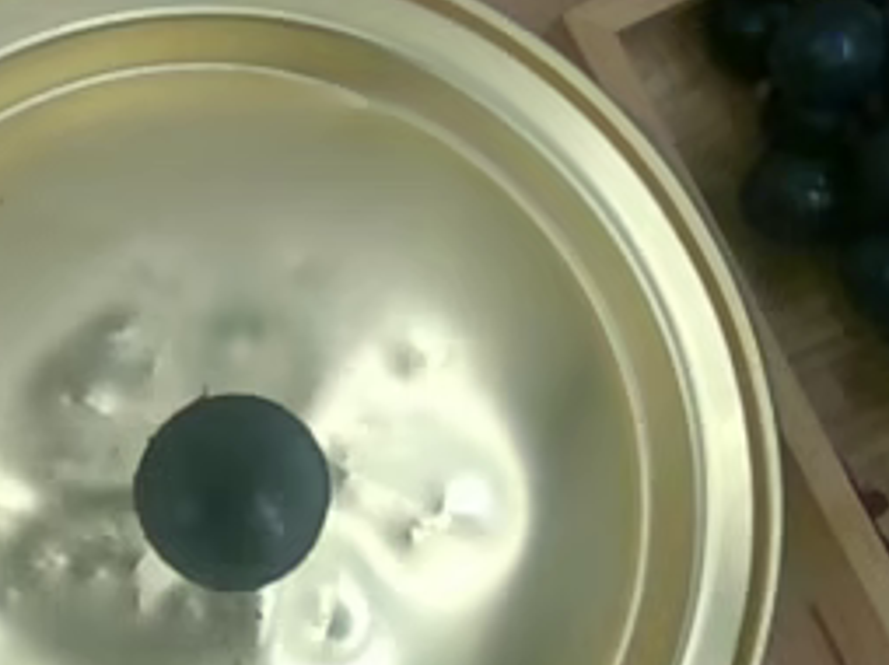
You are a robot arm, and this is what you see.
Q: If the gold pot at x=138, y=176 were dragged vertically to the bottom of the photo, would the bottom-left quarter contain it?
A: yes
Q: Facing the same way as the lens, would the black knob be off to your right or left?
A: left
